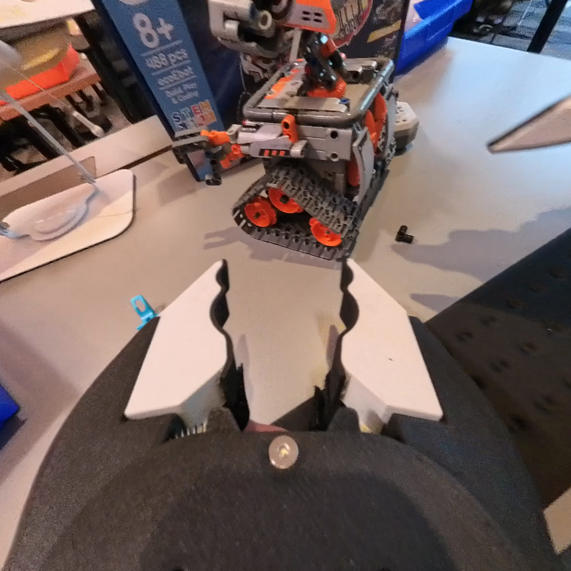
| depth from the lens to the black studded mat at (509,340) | 155mm. |
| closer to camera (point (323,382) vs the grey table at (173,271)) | Point (323,382). |
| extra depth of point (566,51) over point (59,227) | 1356mm. |
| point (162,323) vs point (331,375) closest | Point (162,323). |
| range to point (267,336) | 210mm. |
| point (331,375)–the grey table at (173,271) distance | 203mm. |
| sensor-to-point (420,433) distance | 56mm. |
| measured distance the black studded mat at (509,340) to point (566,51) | 2938mm. |
